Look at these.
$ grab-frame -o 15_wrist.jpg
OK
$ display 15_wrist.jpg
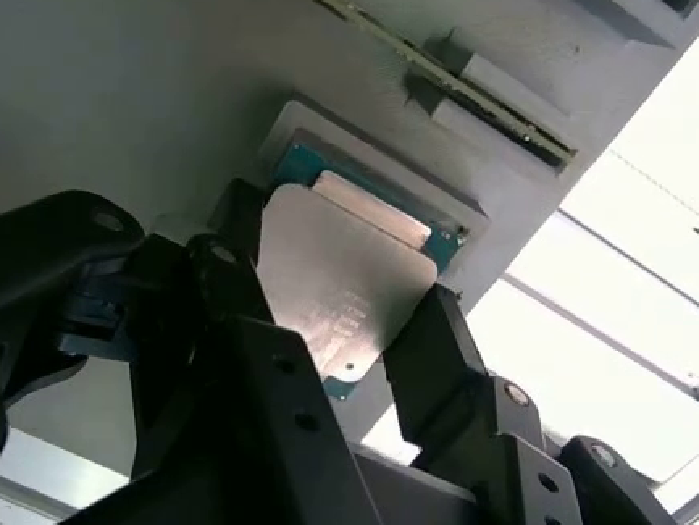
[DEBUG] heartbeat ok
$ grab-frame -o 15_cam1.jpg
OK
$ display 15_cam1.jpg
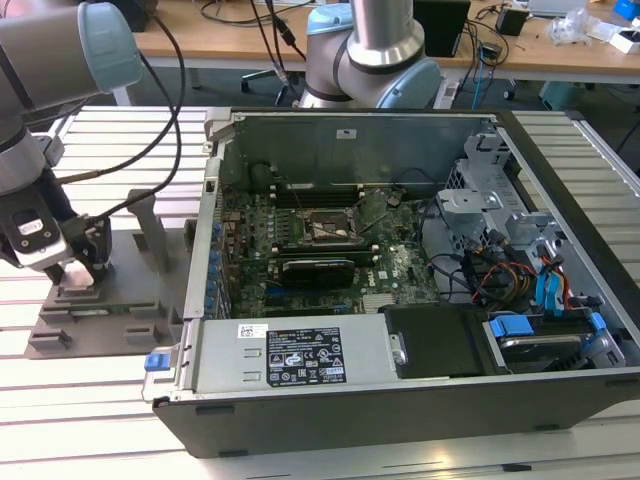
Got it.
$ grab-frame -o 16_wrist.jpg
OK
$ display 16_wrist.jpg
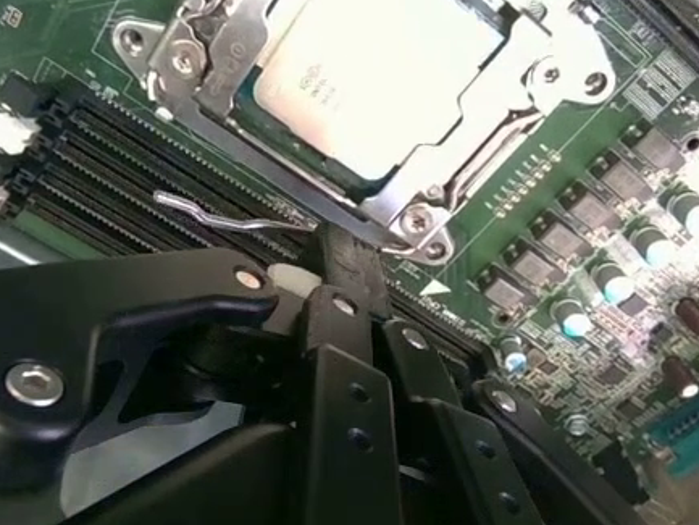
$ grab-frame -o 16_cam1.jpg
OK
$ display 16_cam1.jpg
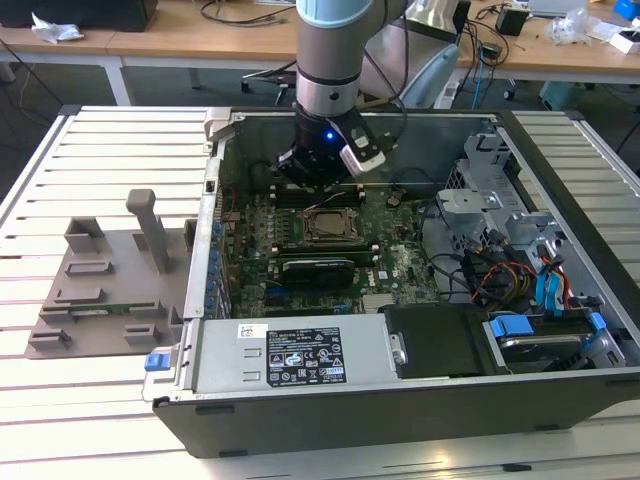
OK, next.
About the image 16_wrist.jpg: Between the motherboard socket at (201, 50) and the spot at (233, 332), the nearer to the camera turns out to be the spot at (233, 332).
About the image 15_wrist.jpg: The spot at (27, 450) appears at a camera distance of 20.0 centimetres.
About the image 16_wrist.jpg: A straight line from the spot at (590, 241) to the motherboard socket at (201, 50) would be 11.5 centimetres long.
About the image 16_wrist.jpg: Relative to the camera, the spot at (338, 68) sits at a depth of 14.8 centimetres.
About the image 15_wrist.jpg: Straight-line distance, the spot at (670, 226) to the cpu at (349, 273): 10.0 centimetres.
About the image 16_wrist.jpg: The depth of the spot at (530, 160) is 17.1 centimetres.
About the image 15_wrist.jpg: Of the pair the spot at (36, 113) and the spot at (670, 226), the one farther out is the spot at (670, 226).
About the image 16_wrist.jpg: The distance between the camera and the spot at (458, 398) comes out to 11.4 centimetres.
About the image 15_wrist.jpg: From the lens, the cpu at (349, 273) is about 14.1 centimetres away.
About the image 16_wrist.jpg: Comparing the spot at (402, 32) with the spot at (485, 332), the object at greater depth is the spot at (485, 332).
